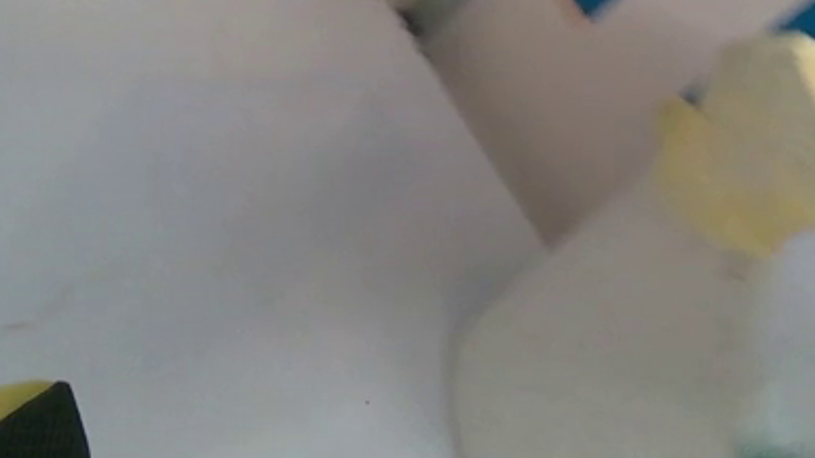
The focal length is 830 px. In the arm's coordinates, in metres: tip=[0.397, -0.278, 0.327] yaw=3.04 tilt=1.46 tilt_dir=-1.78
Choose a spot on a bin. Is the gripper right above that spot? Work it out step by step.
Bin: at (797, 146)
Going straight down, the gripper lands: below the image
Offset right in the image ≈ 0.205 m
Offset up in the image ≈ 0.250 m
Image right, in the arm's axes = (cos(yaw), sin(yaw)) = (cos(3.04), sin(3.04)) = (-0.995, 0.101)
Image up, in the arm's axes = (-sin(yaw), cos(yaw)) = (-0.101, -0.995)
Move = offset right × image right + offset up × image up = 0.205 × (-0.995, 0.101) + 0.250 × (-0.101, -0.995) = (-0.229, -0.228) m
Target = tip + move = (0.397, -0.278) + (-0.229, -0.228) = (0.168, -0.506) m
Distance to move = √((-0.229)² + (-0.228)²) = 0.323 m
Lined up (within 0.02 m)? 0.323 ≥ 0.02, so no
